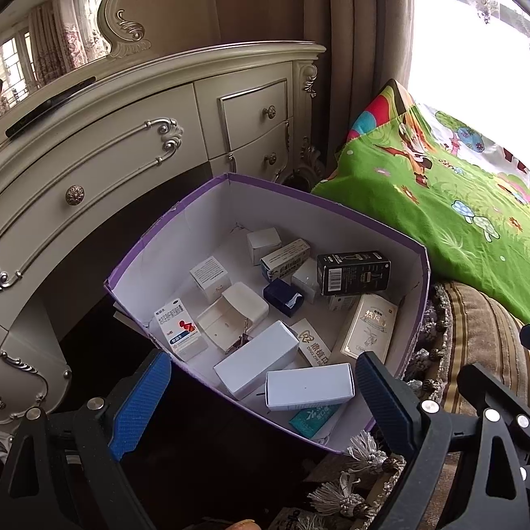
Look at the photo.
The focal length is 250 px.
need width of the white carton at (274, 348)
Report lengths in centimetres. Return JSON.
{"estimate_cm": 3.5}
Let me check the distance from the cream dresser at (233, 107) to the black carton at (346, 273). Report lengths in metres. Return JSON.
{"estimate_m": 0.324}
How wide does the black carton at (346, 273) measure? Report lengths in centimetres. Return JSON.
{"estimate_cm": 4.8}
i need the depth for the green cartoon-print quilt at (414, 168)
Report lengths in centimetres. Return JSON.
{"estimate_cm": 35.7}
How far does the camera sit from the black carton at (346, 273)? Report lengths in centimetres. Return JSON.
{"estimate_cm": 26.9}
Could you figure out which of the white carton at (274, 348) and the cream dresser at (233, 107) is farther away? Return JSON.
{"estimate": "cream dresser"}
